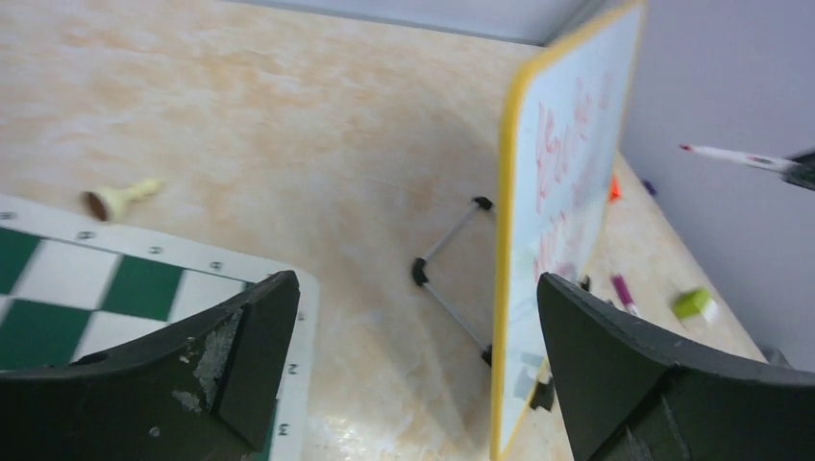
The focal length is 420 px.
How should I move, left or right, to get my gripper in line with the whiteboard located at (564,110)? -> right
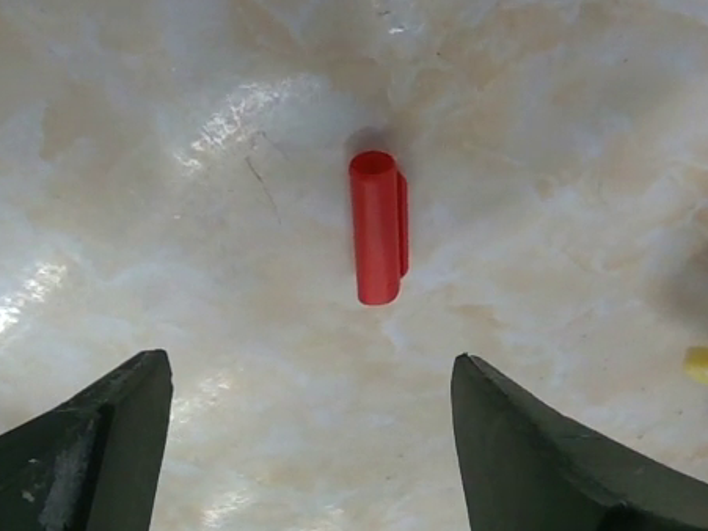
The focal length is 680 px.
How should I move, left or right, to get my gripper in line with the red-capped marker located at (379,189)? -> right
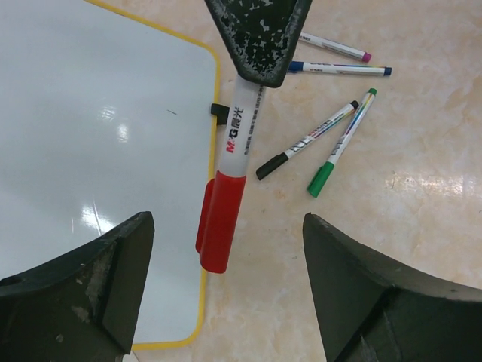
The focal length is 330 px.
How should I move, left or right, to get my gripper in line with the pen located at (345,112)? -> right
